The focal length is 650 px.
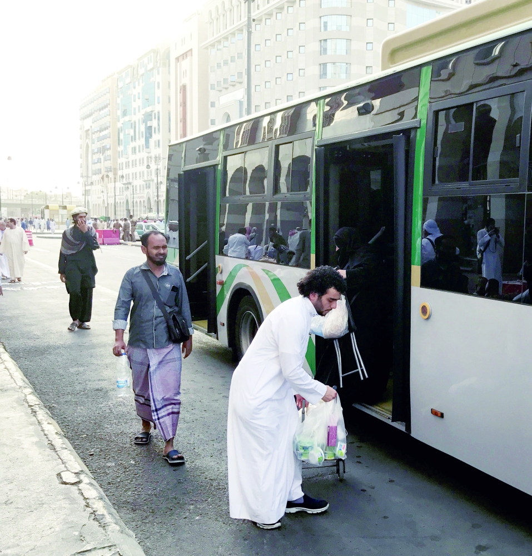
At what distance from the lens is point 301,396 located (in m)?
4.22

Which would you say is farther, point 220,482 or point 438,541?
point 220,482

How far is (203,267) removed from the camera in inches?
361

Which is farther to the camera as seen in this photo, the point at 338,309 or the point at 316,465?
the point at 338,309

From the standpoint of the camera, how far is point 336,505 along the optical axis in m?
4.30

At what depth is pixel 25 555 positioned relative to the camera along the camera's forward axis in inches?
131

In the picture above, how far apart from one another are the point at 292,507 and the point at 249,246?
372 cm

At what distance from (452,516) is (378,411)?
1191 mm

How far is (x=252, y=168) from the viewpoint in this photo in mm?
7148

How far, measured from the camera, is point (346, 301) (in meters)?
5.31

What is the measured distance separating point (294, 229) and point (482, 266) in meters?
2.52

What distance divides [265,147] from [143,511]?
396cm

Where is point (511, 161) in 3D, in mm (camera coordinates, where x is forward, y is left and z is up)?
(3695, -1396, 662)

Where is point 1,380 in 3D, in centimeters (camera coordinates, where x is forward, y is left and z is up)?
(695, 282, -110)

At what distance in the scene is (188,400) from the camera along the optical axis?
22.4 feet

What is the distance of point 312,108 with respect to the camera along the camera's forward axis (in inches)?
233

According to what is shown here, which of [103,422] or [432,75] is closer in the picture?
[432,75]

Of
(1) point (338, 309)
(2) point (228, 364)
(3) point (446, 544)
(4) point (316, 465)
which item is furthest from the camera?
(2) point (228, 364)

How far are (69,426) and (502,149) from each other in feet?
14.5

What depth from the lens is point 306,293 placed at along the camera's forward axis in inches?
150

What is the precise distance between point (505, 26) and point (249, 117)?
3210 millimetres

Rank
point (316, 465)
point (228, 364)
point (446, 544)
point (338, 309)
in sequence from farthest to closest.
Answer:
point (228, 364)
point (338, 309)
point (316, 465)
point (446, 544)

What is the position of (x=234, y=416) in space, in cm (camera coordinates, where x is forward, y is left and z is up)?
(395, 19, -84)
